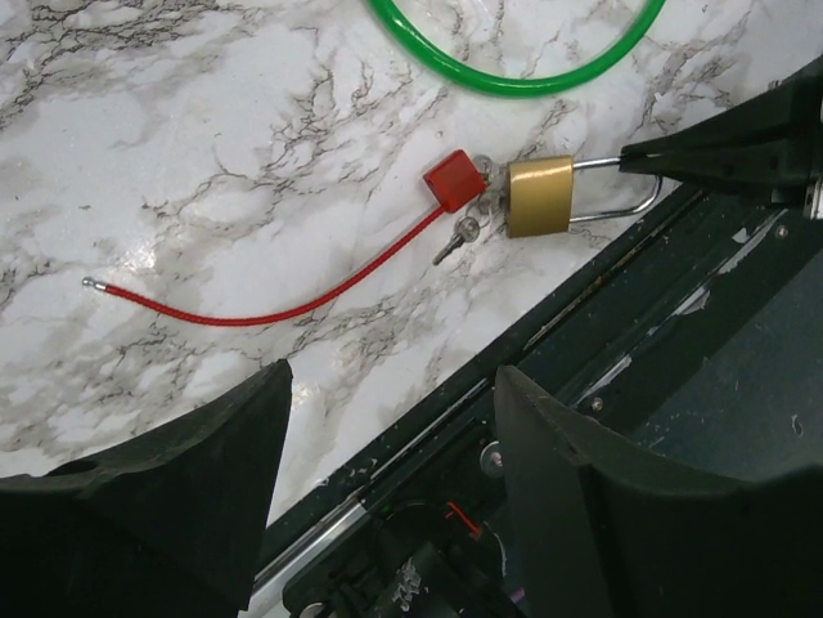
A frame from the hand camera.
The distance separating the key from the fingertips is 24.4cm.
